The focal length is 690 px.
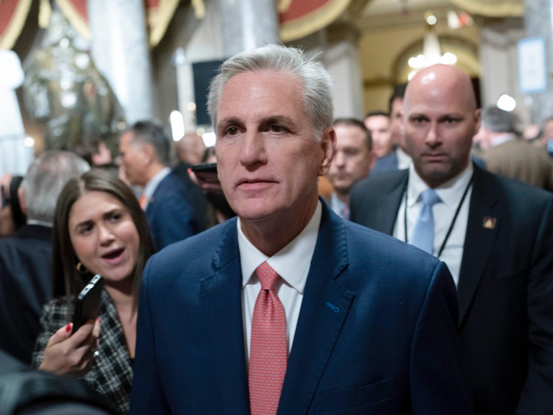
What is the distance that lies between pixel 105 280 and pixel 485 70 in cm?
1389

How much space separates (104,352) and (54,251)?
1.61ft

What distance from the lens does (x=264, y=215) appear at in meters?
1.56

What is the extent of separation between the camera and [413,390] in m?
1.52

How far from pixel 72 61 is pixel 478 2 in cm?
771

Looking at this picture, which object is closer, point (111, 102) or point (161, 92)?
point (111, 102)

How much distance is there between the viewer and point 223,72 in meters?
1.65

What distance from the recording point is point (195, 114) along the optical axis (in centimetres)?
506

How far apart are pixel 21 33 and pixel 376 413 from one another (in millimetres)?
16098

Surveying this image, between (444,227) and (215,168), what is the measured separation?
0.86 metres

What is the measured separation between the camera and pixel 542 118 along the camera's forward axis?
11.0 m

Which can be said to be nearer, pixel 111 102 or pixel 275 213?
pixel 275 213

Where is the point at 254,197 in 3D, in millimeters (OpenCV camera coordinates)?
(-49, -23, 1556)

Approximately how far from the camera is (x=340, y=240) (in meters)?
1.66

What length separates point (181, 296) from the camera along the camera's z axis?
1.68 metres

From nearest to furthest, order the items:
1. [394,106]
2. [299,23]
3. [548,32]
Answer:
[394,106]
[548,32]
[299,23]

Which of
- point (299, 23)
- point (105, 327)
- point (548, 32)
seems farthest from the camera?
point (299, 23)

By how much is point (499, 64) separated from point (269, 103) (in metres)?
14.5

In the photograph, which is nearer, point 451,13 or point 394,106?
point 394,106

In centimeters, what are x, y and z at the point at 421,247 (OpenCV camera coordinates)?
(51, 14, 246)

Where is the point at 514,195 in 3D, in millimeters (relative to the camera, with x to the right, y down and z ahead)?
(843, -44, 2467)

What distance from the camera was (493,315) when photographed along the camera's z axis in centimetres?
232

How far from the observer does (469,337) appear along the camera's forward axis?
230cm
